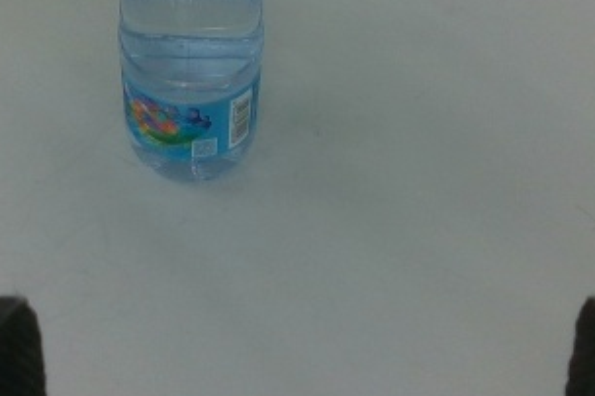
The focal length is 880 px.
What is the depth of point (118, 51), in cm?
50.4
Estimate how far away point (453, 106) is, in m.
0.493
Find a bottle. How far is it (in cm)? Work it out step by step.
Pixel: (192, 14)
Edges: (120, 7), (261, 7)
Size in pixels = 261 − 120 = 141 px
True size ≈ 5.8 cm
Depth = focal length × true size / size in pixels = 880 × 5.8 / 141 = 36.2 cm
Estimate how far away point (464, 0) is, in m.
0.557
